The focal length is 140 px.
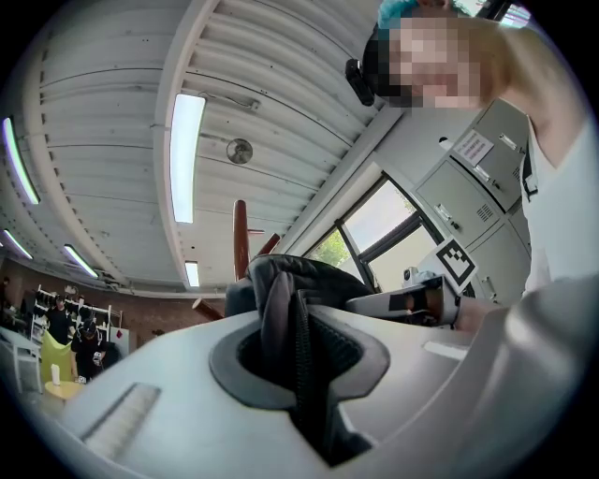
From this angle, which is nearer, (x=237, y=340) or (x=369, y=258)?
(x=237, y=340)

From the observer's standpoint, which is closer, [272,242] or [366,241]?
[272,242]

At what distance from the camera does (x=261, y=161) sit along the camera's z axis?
1.429 m

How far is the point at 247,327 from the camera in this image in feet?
0.242

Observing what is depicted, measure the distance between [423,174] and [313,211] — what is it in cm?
149.3

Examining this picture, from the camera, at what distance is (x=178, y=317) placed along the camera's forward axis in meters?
2.723

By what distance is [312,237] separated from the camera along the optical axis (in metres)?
2.559

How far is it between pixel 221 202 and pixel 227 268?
1.975 meters

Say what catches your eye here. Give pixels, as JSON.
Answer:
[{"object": "zipper", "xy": [299, 355]}]

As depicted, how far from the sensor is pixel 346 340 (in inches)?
2.53

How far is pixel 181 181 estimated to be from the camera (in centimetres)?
97.7

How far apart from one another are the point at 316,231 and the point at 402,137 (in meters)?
1.813

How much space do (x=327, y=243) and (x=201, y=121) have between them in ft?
8.011

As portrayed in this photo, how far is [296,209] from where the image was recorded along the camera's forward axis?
2248 mm

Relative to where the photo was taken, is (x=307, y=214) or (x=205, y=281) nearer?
(x=307, y=214)

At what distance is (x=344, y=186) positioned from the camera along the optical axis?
5.897 feet

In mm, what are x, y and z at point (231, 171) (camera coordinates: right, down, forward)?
(-730, -729, 1416)

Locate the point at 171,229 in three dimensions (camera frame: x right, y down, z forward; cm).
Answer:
(-171.6, -10.0, 156.6)
